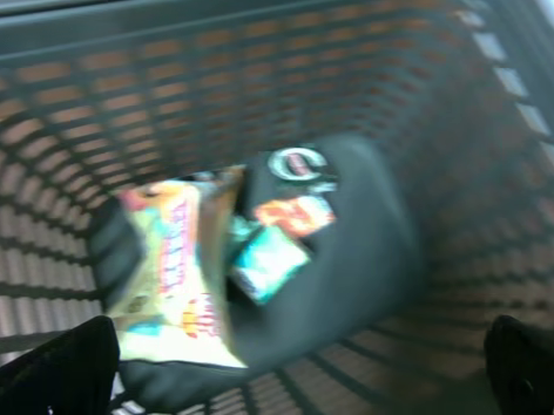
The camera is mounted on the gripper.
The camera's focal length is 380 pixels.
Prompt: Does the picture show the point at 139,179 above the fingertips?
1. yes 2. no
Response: 1.

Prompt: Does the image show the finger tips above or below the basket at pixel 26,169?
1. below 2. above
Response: 1.

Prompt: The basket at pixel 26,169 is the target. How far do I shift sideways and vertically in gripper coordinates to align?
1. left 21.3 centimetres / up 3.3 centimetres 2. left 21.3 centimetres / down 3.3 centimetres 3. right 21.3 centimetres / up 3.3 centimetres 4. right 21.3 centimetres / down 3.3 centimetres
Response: 2.

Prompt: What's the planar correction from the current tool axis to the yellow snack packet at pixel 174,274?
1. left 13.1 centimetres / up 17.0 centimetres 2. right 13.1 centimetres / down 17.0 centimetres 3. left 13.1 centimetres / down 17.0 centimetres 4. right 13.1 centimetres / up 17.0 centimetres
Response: 3.

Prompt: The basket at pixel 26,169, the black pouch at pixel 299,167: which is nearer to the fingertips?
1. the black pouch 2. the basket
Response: 2.

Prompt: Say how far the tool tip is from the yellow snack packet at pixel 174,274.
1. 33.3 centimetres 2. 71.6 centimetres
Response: 1.

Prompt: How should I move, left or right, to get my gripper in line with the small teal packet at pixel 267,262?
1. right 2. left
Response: 2.

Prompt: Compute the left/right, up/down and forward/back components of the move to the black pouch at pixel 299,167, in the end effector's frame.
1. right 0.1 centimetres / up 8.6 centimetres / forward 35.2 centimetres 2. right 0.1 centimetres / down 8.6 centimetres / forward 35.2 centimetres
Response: 2.

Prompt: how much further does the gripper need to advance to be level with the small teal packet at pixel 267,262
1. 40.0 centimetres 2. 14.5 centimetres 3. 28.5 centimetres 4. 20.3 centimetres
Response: 3.

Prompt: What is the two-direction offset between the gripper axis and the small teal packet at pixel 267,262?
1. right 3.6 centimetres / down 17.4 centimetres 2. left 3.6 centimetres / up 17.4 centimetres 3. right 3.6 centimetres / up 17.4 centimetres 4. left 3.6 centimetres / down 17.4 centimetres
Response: 4.

